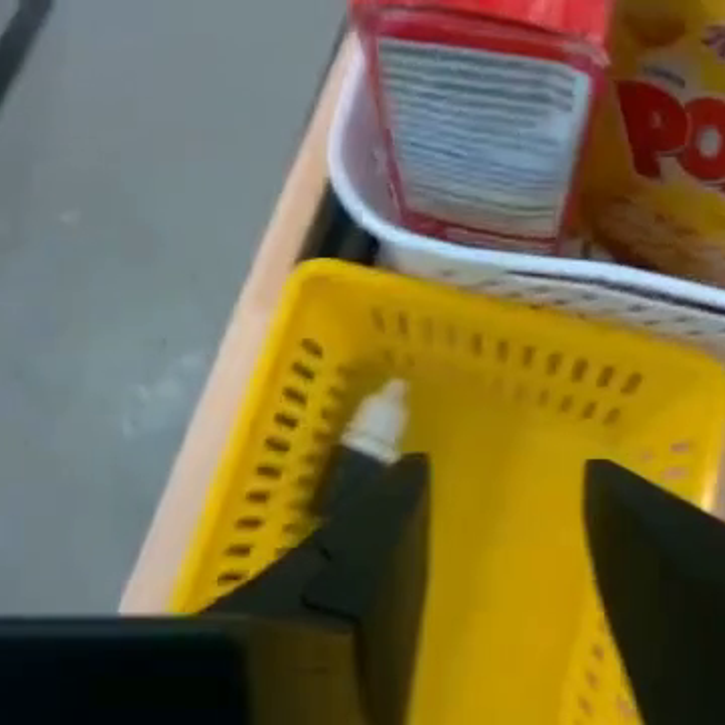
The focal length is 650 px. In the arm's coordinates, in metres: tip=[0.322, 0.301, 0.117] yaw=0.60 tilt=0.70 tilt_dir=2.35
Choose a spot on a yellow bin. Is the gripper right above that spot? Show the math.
Yellow bin: pixel (544, 389)
Where the gripper would land: (528, 533)
Offset right in the image ≈ 0.007 m
Offset up in the image ≈ 0.040 m
Image right, in the arm's axes = (cos(yaw), sin(yaw)) = (cos(0.60), sin(0.60)) = (0.825, 0.565)
Image up, in the arm's axes = (-sin(yaw), cos(yaw)) = (-0.565, 0.825)
Move = offset right * image right + offset up * image up = 0.007 * (0.825, 0.565) + 0.040 * (-0.565, 0.825) = (-0.017, 0.037) m
New position = tip + move = (0.322, 0.301) + (-0.017, 0.037) = (0.305, 0.338) m
Distance to move = sqrt((-0.017)^2 + 0.037^2) = 0.041 m
Lined up (within 0.02 m)? 0.041 >= 0.02, so no
